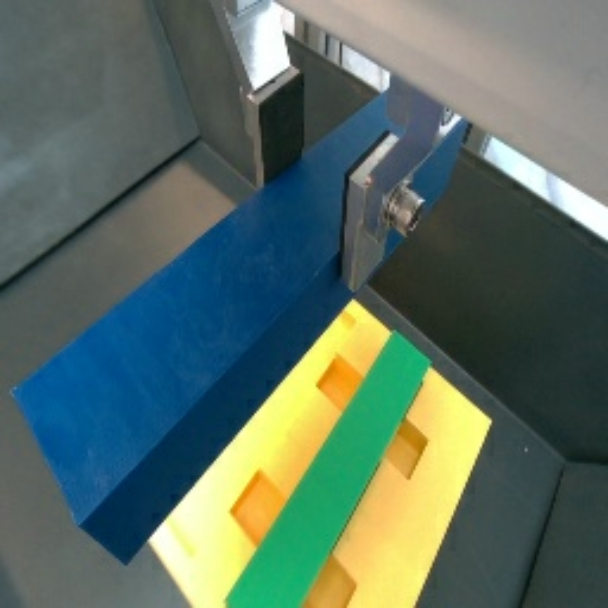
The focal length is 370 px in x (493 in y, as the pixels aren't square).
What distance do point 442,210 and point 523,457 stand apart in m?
0.196

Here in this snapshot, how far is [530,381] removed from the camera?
0.350 meters

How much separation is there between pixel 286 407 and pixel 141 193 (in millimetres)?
313

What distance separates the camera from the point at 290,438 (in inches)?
11.75

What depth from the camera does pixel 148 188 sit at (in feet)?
1.604

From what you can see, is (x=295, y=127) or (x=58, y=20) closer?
(x=295, y=127)

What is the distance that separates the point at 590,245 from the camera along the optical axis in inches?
11.01

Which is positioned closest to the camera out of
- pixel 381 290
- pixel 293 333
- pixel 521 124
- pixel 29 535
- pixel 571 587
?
pixel 521 124

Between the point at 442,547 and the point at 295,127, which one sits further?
the point at 442,547

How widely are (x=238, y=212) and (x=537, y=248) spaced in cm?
27.2

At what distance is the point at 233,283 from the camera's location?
0.129 meters

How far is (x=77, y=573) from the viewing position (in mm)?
294

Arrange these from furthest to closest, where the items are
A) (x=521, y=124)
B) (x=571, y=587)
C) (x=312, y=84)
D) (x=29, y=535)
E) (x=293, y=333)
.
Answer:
(x=312, y=84) → (x=29, y=535) → (x=571, y=587) → (x=293, y=333) → (x=521, y=124)

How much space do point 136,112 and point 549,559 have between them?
0.573 meters

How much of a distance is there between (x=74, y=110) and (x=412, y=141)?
0.467 m

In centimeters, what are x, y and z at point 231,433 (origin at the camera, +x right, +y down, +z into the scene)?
(-2.4, 3.5, 13.3)

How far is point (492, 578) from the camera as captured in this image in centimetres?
30.8

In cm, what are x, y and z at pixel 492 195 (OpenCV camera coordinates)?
(16.6, -6.9, 31.2)

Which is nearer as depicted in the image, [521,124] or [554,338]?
[521,124]

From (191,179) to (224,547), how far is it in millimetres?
363

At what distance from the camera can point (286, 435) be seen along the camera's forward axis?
0.984ft

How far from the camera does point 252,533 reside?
28.9 cm

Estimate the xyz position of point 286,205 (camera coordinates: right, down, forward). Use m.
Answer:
(-0.004, -0.030, 0.150)
